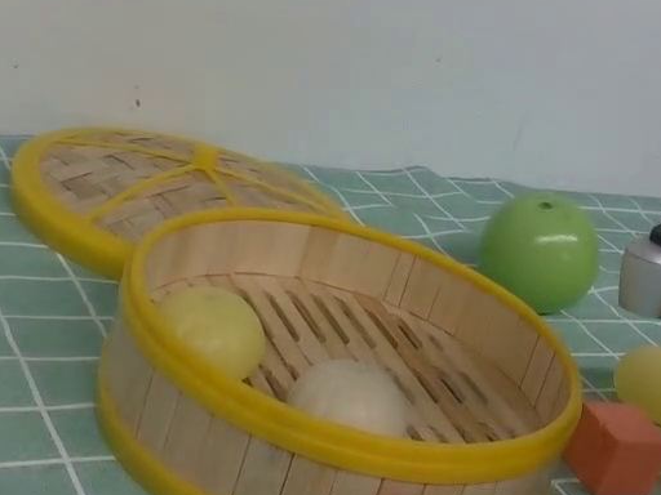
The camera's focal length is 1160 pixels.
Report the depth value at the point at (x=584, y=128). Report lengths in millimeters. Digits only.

1038

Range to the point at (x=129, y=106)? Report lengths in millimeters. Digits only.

820

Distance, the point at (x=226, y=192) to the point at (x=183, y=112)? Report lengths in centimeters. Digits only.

15.2

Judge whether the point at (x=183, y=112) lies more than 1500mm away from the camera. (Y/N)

N

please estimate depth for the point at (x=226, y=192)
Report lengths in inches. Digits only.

28.0

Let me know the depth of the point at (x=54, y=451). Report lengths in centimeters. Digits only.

48.3

